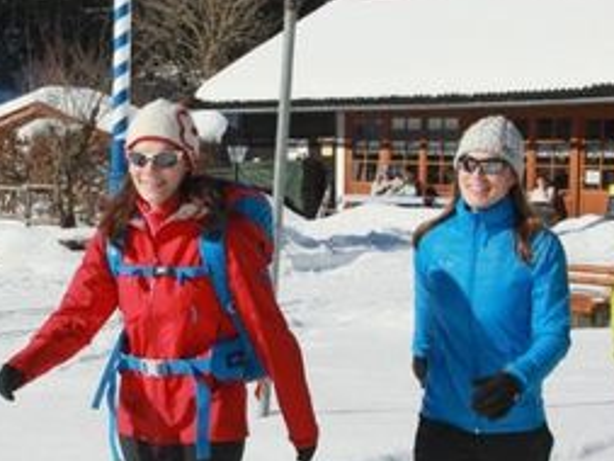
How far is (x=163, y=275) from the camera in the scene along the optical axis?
3675 millimetres

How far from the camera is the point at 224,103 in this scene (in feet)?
96.7

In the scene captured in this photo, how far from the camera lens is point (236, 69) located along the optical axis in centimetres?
3083

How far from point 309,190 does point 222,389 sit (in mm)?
21523

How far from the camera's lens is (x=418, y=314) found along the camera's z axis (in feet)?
13.9

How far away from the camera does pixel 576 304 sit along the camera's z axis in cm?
1245

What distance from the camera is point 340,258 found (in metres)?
17.9

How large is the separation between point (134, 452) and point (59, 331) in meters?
0.38

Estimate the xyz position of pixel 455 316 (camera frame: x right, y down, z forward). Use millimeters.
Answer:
(403, 235, 4108)

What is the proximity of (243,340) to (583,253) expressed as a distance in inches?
589

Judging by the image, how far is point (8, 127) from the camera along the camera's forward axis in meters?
25.8

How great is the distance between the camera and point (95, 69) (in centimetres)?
2868

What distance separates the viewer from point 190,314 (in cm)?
367

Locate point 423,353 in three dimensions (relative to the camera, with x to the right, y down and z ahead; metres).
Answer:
(0.32, 0.34, 4.15)

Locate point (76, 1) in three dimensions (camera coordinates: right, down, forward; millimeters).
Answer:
(-7774, -7732, 49924)

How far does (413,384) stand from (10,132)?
14264mm

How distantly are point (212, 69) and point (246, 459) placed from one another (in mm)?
31922
